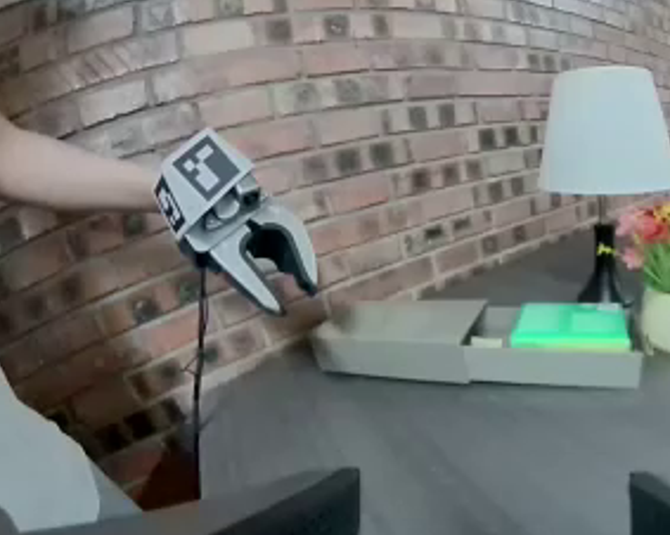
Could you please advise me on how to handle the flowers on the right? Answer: Please hold them gently by their container, and avoid squeezing the blooms.
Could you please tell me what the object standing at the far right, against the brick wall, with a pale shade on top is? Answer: It is a table lamp with a white shade and a dark base.
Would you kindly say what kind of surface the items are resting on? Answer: A dark grey tabletop.
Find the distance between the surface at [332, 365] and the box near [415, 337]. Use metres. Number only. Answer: 0.156
